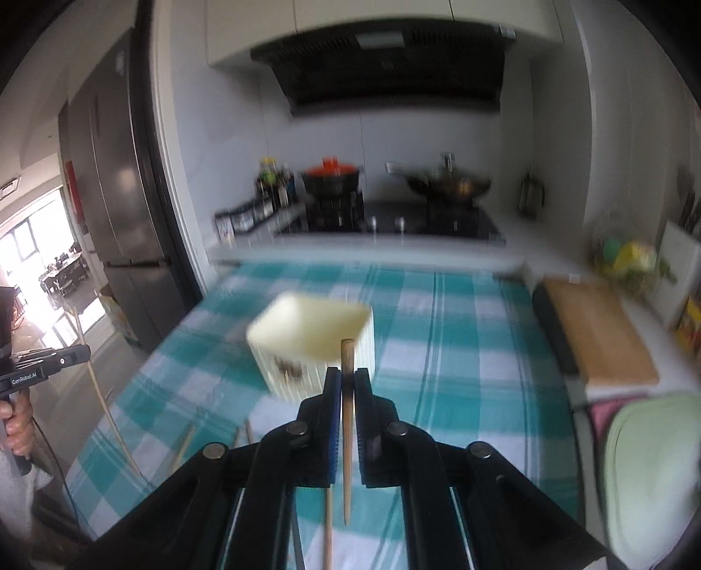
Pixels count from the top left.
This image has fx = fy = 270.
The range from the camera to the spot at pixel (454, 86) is 0.700 m.
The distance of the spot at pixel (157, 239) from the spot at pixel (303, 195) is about 0.724 m.
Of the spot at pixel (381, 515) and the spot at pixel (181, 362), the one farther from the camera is the spot at pixel (181, 362).
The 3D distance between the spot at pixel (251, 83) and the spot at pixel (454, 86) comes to 0.889 m.
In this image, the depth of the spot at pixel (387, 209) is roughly 0.988 m.
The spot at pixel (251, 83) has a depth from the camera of 0.885 m.
